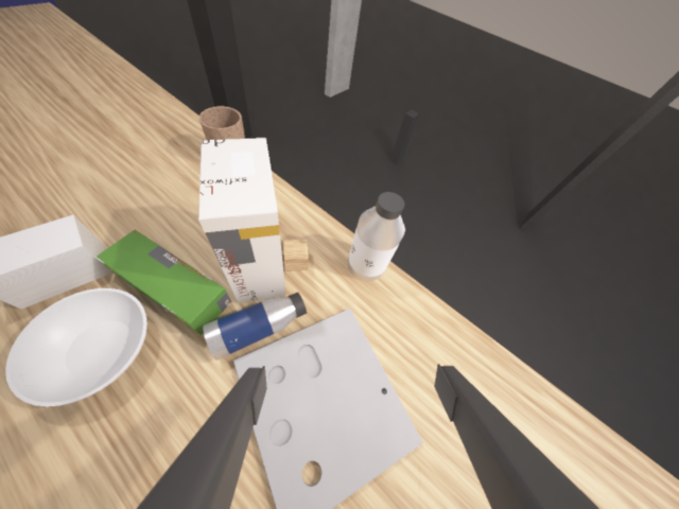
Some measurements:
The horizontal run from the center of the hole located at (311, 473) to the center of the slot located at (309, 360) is 10.4 cm.
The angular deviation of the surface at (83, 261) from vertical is 0°.
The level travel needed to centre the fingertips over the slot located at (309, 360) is 4.9 cm.
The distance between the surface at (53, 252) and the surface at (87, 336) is 9.9 cm.
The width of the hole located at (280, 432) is 2.3 cm.
